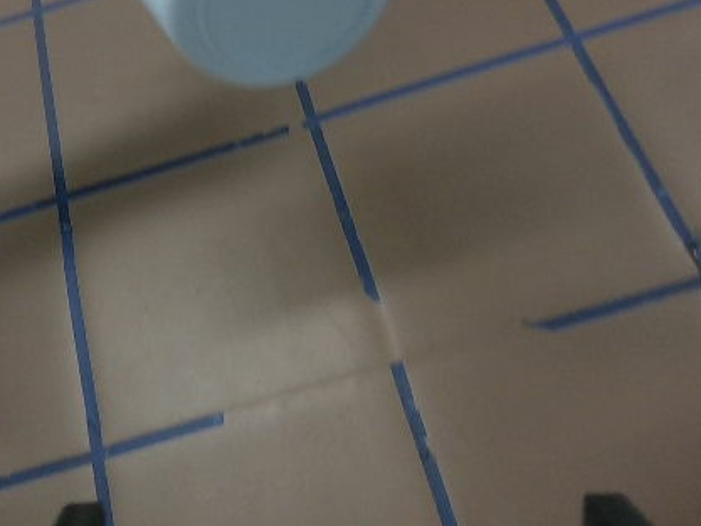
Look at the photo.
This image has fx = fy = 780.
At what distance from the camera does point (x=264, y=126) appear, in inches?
27.5 in
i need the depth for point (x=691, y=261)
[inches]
23.8 in
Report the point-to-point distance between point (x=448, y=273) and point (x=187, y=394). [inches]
8.9 in
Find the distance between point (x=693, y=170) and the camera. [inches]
24.9 in
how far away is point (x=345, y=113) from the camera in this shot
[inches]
27.4 in
